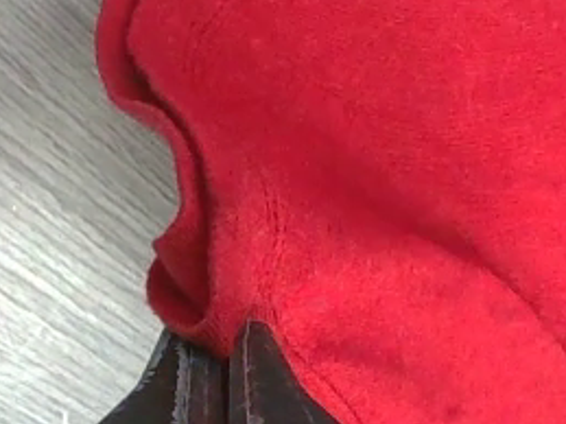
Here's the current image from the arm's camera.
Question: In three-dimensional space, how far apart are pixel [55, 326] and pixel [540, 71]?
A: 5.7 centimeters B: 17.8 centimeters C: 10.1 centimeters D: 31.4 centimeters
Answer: B

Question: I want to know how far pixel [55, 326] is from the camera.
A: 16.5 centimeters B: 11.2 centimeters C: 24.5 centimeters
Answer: C

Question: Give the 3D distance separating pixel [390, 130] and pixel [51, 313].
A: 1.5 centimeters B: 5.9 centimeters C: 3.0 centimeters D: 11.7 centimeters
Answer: D

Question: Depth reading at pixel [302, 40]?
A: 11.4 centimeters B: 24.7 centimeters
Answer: B

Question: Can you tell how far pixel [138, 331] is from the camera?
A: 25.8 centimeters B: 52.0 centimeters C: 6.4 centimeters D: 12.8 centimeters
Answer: A

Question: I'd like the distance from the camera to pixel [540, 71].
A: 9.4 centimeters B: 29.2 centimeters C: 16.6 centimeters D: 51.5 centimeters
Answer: B

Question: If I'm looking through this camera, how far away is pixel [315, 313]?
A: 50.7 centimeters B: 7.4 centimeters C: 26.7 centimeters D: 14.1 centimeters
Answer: C

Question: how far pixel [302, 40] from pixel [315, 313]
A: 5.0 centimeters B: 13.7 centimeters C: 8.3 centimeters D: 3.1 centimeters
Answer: C

